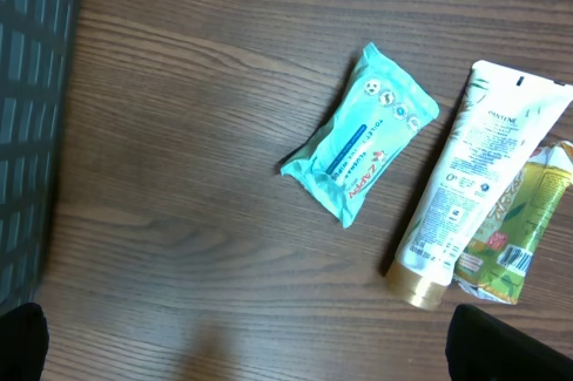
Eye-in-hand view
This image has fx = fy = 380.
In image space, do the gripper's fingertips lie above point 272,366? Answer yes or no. yes
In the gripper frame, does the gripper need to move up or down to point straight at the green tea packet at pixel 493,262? down
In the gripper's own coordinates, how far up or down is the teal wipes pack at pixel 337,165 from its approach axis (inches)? down 1.8
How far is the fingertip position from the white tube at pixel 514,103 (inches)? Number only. 12.9
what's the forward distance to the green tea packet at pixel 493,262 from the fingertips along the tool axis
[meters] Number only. 0.177
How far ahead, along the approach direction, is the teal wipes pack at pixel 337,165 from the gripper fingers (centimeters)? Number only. 21.7
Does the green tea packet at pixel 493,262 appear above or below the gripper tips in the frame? above
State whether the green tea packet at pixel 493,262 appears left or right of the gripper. right
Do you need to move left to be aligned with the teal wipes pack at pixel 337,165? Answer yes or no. no
